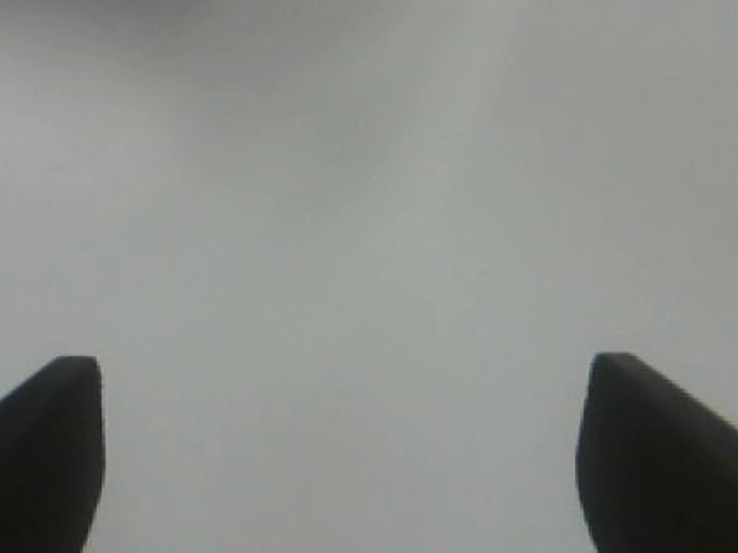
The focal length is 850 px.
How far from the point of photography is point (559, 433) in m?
0.386

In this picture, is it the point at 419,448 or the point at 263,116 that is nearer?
the point at 419,448

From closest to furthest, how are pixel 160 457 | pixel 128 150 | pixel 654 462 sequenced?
1. pixel 654 462
2. pixel 160 457
3. pixel 128 150

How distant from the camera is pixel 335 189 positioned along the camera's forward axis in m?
0.454

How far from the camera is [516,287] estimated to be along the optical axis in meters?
0.425

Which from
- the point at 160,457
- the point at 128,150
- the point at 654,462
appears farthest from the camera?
the point at 128,150

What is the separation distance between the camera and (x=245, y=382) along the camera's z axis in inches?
15.49

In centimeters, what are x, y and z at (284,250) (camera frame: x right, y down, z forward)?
(-4.3, -1.3, 43.3)

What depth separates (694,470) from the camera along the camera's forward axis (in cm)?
9.2

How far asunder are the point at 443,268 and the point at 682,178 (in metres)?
0.146

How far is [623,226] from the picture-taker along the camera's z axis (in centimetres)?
44.7

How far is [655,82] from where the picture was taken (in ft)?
1.655

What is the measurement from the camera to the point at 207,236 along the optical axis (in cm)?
43.6

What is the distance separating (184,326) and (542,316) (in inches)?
6.79

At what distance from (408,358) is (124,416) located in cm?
13.1

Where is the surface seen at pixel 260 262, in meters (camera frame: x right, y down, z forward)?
(-0.055, -0.007, 0.429)

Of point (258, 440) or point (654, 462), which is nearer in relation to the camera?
point (654, 462)

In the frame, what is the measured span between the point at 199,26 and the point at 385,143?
0.493ft

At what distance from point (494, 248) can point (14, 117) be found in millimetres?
279

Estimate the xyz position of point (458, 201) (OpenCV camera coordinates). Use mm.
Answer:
(48, -40, 453)

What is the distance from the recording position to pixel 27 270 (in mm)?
420

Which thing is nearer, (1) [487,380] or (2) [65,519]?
(2) [65,519]

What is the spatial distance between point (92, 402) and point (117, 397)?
28.6cm
